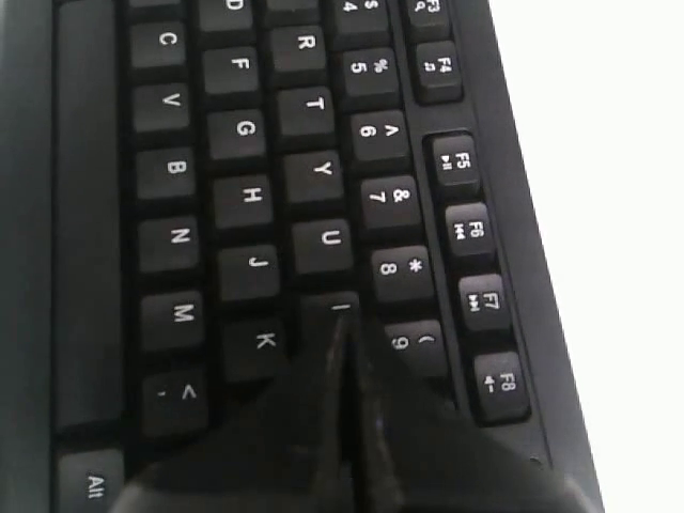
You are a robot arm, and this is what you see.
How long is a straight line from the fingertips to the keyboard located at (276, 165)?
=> My estimate: 0.059 m.
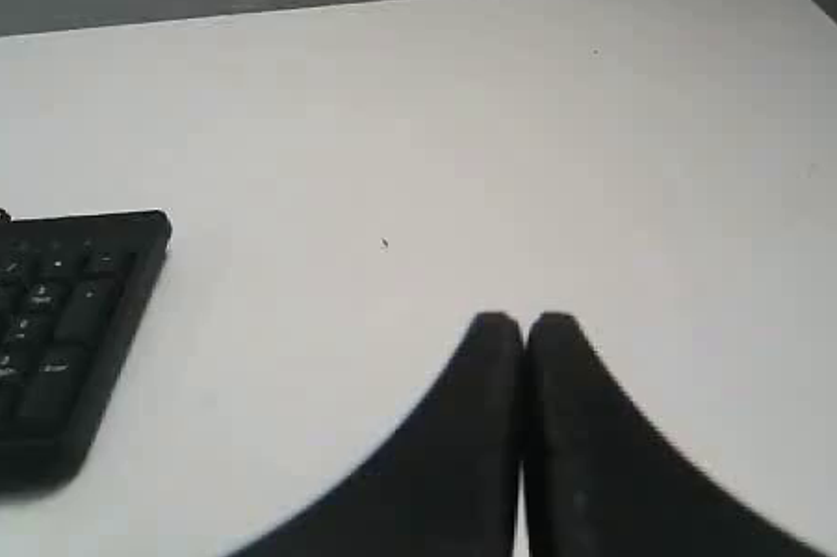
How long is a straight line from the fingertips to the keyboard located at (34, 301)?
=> My estimate: 0.318 m.
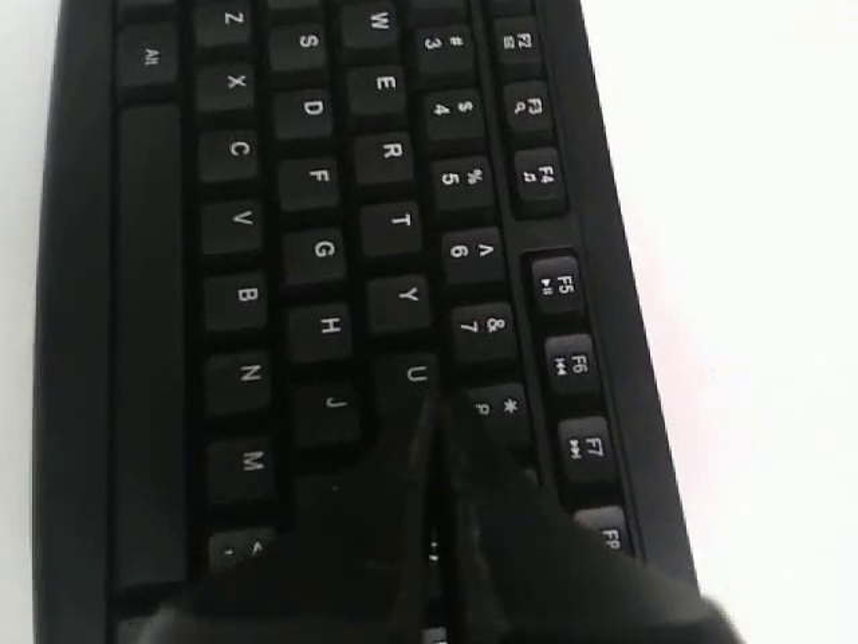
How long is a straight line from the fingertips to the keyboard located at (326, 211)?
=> My estimate: 0.072 m.
